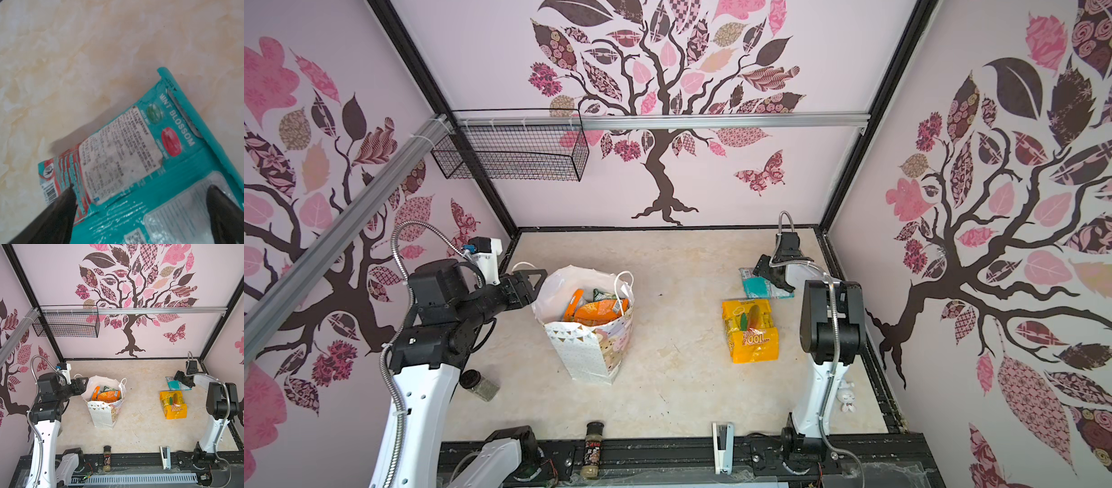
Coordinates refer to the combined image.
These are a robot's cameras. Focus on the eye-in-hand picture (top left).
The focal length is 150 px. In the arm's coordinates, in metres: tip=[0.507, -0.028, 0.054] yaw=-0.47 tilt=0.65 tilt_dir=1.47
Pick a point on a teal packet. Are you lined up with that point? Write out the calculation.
Teal packet: at (140, 143)
Going straight down, the gripper lands at: (143, 187)
Error right in the image ≈ -0.002 m
Error up in the image ≈ 0.028 m
Image right, in the arm's axes = (cos(yaw), sin(yaw)) = (cos(-0.47), sin(-0.47)) = (0.892, -0.453)
Image up, in the arm's axes = (-sin(yaw), cos(yaw)) = (0.453, 0.892)
Move = error right × image right + error up × image up = -0.002 × (0.892, -0.453) + 0.028 × (0.453, 0.892) = (0.011, 0.026) m
New position = tip + move = (0.507, -0.028) + (0.011, 0.026) = (0.518, -0.002) m
Length of the move = √(0.011² + 0.026²) = 0.028 m
Lined up (within 0.02 m)? 0.028 ≥ 0.02, so no
